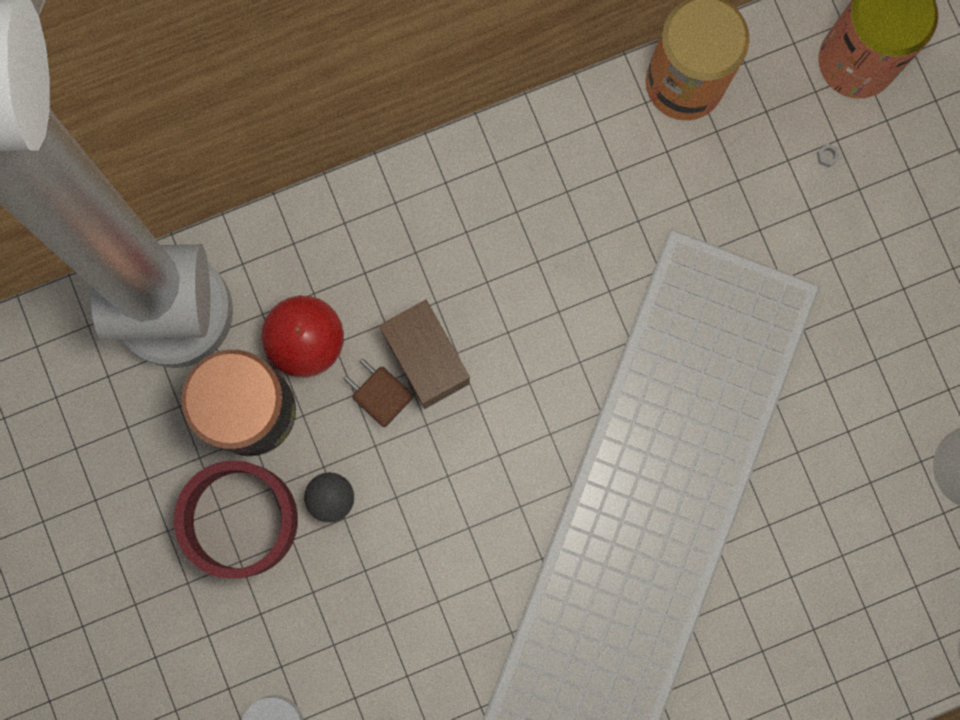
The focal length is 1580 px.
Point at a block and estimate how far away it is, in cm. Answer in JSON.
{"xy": [425, 354], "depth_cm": 122.4}
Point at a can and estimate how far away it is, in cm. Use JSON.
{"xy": [238, 403], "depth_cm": 116.5}
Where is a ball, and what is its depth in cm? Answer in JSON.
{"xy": [329, 497], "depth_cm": 122.7}
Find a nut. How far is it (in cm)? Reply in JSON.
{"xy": [832, 151], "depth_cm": 130.0}
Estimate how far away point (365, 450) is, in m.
1.271
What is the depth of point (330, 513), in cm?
123.1
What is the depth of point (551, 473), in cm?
127.1
